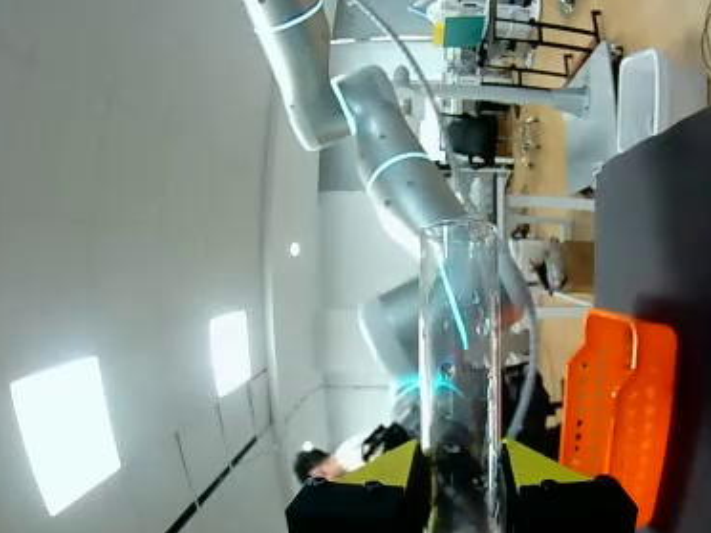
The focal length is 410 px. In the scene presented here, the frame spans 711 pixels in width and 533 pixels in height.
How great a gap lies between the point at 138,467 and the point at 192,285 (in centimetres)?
128.4

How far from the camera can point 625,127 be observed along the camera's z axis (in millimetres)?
1275

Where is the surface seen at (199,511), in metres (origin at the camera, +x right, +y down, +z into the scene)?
(-1.194, 1.619, 2.315)

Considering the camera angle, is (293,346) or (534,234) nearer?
(534,234)

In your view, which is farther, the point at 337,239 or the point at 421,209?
the point at 337,239

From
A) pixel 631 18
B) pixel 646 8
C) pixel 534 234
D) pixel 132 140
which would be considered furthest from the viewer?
pixel 534 234

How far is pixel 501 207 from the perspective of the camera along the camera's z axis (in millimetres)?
1644

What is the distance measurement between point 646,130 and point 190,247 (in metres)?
2.75

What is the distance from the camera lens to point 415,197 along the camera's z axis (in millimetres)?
513

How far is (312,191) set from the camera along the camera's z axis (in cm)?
535.4

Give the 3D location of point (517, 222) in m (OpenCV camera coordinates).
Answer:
(1.292, -0.370, 3.091)

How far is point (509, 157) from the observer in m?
4.55

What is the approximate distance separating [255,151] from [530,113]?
2741 mm

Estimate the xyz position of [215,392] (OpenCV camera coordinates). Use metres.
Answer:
(-1.118, 0.923, 2.895)

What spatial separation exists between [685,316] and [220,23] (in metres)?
3.46

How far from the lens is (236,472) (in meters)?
2.97

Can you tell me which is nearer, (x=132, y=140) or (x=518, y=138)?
(x=132, y=140)

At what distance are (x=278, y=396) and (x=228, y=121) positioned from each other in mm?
2596

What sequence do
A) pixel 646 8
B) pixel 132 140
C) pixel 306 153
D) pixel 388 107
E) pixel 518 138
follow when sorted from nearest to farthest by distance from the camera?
1. pixel 388 107
2. pixel 646 8
3. pixel 132 140
4. pixel 518 138
5. pixel 306 153

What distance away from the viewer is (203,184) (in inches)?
112.80

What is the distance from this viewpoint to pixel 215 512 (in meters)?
2.49

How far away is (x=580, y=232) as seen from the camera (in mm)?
2399

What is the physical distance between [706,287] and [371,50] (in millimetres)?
6131
